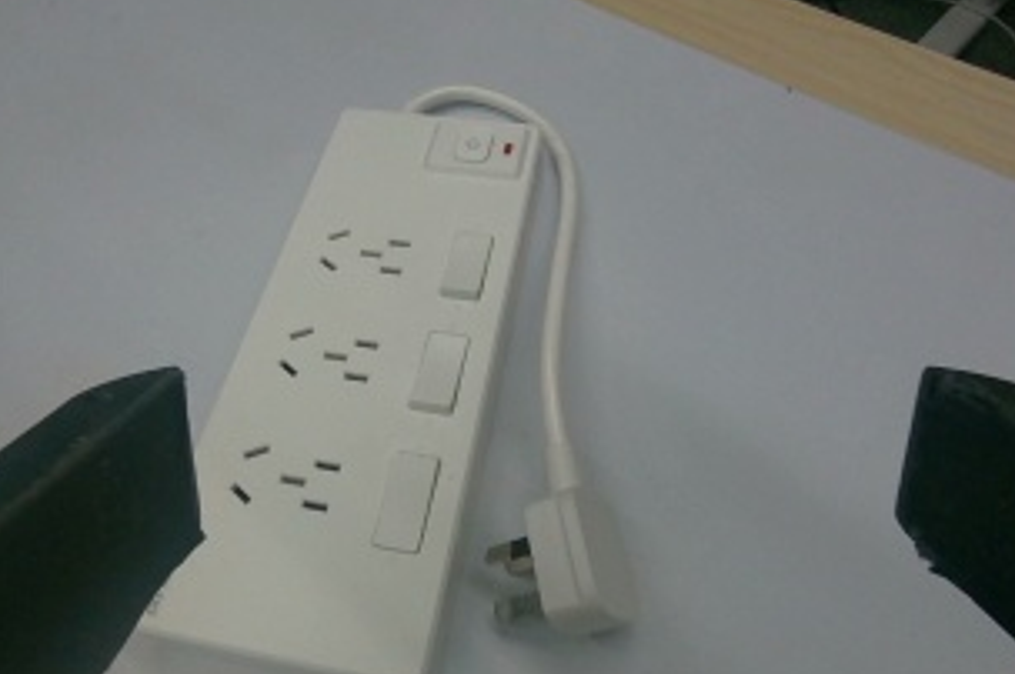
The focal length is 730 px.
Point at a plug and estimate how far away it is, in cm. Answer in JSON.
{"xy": [569, 555], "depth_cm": 19.2}
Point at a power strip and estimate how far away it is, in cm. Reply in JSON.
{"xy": [345, 428], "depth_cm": 22.5}
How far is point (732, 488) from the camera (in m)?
0.23
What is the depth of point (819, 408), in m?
0.25
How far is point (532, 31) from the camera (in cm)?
36.8
